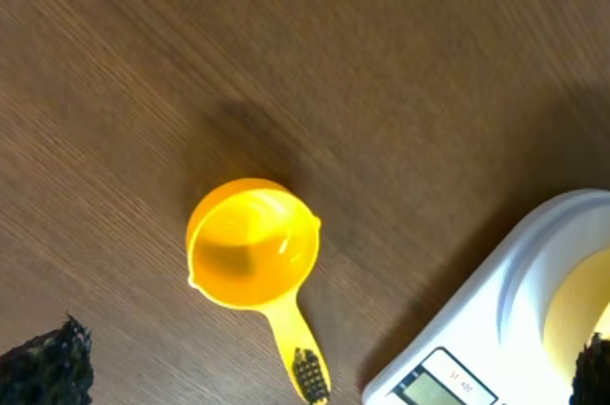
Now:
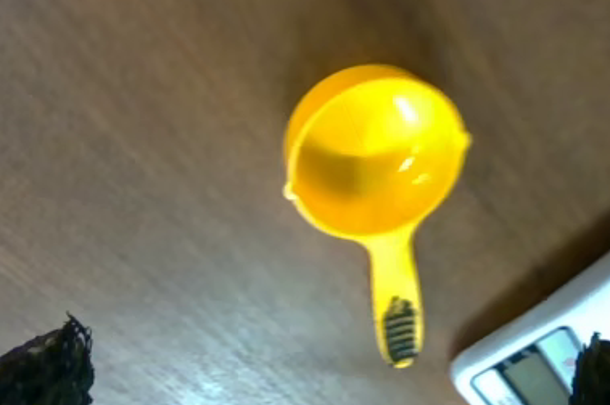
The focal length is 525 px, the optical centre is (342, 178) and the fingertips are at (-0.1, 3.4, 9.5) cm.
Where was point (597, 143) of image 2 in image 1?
[435, 200]
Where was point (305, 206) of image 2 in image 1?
[206, 291]
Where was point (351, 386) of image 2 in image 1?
out of view
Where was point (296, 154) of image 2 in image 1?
[191, 253]
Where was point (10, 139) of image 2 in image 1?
out of view
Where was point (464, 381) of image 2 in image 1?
out of view
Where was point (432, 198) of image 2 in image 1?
[304, 268]
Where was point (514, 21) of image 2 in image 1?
[347, 125]
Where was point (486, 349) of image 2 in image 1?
[385, 377]
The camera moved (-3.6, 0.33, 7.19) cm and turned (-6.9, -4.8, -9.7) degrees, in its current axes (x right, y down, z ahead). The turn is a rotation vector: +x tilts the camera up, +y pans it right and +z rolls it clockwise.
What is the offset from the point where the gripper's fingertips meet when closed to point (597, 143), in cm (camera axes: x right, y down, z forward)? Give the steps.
Match in image 1: (435, 200)
Lens distortion: small
Without the rotation = (435, 200) rotated by (6.9, 4.8, 9.7) degrees = (481, 156)
Disparity in x = 481 − 597 = -116 px
Pixels from centre = 481 − 342 = 139 px
Depth = (focal length × move right − pixels from centre × move ahead) / disparity = (525 × (-3.6) − 139 × 7.19) / (-116) = (-1890 − 999.41) / (-116) = -2889.41 / (-116) = 24.9 cm
Right of the camera = (x − centre x) × depth / focal length = (597 − 342) × 24.9 / 525 = 12.1 cm
Down from the camera = (y − centre y) × depth / focal length = (143 − 178) × 24.9 / 525 = -1.7 cm
From the fingertips = (right, down, depth) − fingertips = (12.1, -1.7, 24.9) − (-0.1, 3.4, 9.5) = (12.2, -5.1, 15.4) cm
Is that point where the fingertips would close? no
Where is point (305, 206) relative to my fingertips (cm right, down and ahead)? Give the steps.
Match in image 1: (206, 291)
Lens distortion: small
Without the rotation = (206, 291) rotated by (6.9, 4.8, 9.7) degrees = (242, 205)
Disparity in x = 242 − 305 = -63 px
Pixels from centre = 242 − 342 = -100 px
Depth = (focal length × move right − pixels from centre × move ahead) / disparity = (525 × (-3.6) − (-100) × 7.19) / (-63) = (-1890 − (-719)) / (-63) = -1171 / (-63) = 18.6 cm
Right of the camera = (x − centre x) × depth / focal length = (305 − 342) × 18.6 / 525 = -1.3 cm
Down from the camera = (y − centre y) × depth / focal length = (206 − 178) × 18.6 / 525 = 1.0 cm
From the fingertips = (right, down, depth) − fingertips = (-1.3, 1.0, 18.6) − (-0.1, 3.4, 9.5) = (-1.2, -2.4, 9.1) cm
Is that point where the fingertips would close? no
